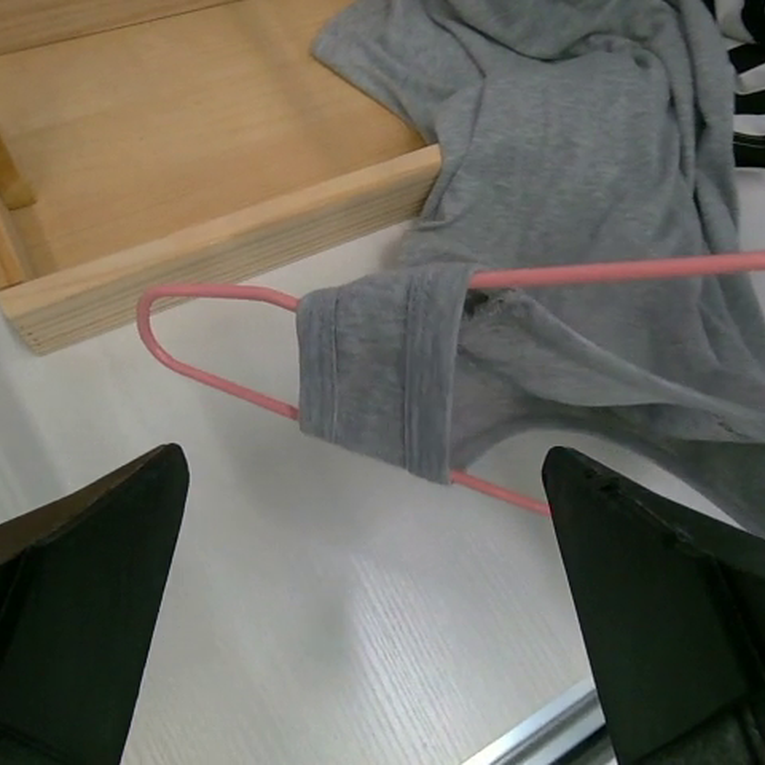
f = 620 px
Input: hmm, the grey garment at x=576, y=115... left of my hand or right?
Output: Right, no doubt.
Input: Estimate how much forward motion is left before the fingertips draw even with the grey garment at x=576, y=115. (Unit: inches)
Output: About 12.7 inches, forward only.
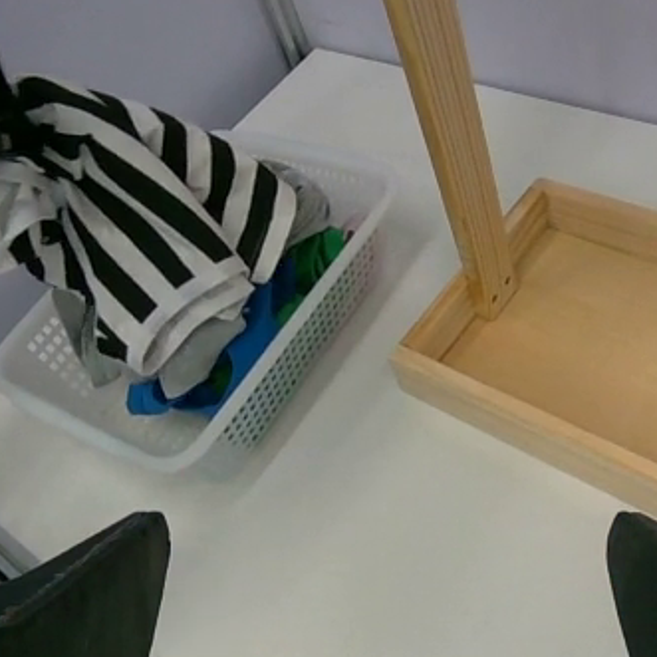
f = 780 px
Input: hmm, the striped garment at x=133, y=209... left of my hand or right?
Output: Left, no doubt.
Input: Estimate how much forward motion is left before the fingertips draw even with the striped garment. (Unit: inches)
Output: About 14.5 inches, forward only.
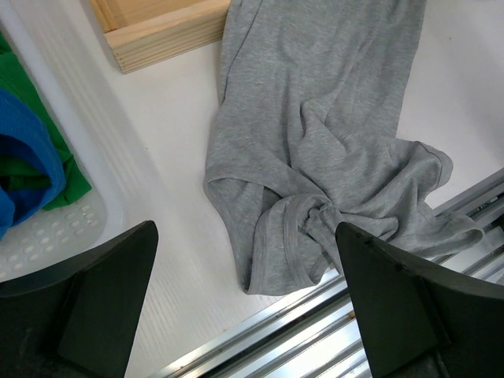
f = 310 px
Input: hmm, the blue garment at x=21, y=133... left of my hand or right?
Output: Left, no doubt.
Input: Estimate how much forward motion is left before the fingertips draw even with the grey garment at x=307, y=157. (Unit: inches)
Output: About 6.6 inches, forward only.
